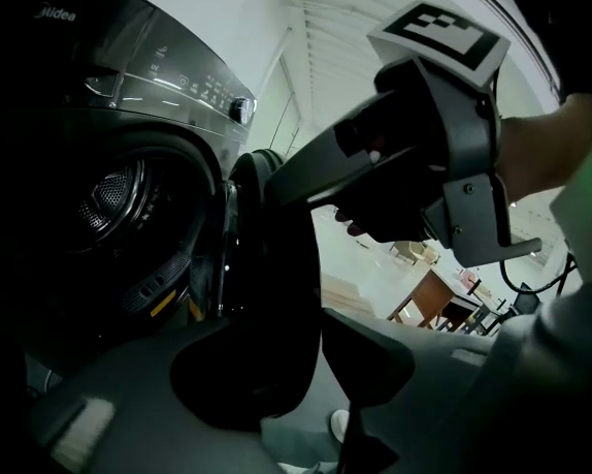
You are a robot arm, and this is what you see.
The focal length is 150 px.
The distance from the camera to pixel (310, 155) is 7.8 centimeters.
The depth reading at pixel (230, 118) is 27.7 centimeters.
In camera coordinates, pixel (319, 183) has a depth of 8.1 centimeters.
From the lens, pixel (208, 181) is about 34.0 centimeters away.
